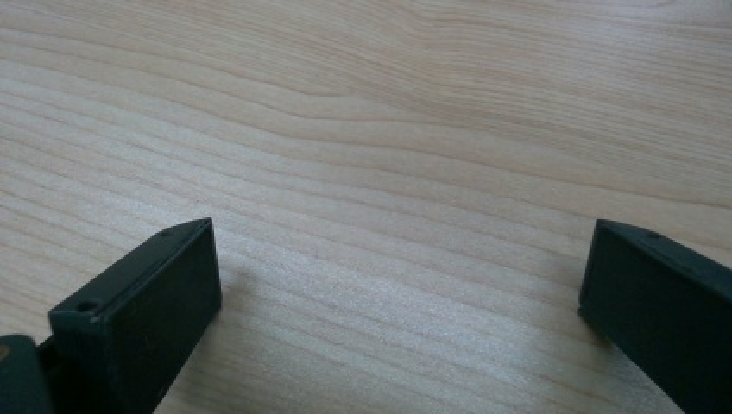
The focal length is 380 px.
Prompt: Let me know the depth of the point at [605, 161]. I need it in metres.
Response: ~0.115 metres

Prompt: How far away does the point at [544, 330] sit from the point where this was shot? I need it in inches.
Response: ~3.7 inches

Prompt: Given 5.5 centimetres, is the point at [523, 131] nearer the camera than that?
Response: no

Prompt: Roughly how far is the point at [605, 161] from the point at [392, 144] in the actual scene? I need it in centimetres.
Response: ~6.6 centimetres

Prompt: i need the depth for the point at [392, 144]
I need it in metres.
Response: ~0.119 metres

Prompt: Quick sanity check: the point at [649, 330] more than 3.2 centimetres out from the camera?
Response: yes

